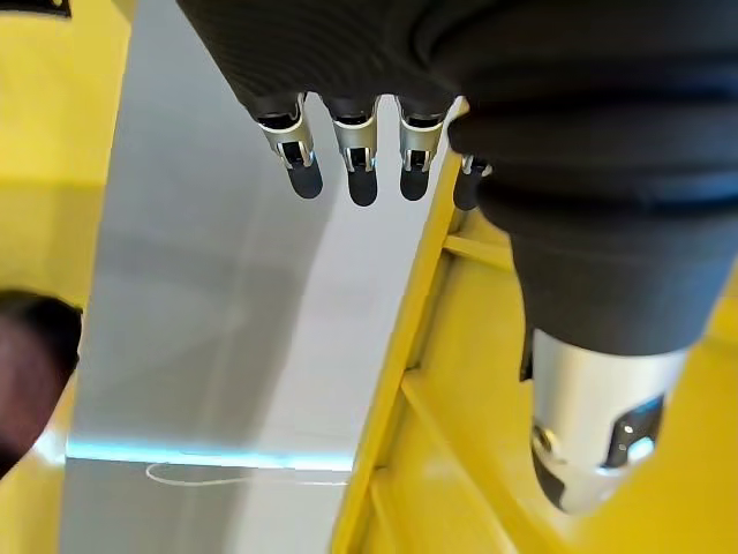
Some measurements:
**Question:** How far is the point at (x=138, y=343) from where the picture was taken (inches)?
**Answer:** 30.3 in

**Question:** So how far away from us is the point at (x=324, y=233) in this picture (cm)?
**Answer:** 80.0 cm

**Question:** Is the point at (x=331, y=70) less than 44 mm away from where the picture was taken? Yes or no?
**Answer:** no

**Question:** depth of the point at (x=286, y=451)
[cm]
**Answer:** 90.0 cm

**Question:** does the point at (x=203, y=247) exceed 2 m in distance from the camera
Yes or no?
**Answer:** no

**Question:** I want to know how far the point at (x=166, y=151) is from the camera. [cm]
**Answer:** 69.5 cm

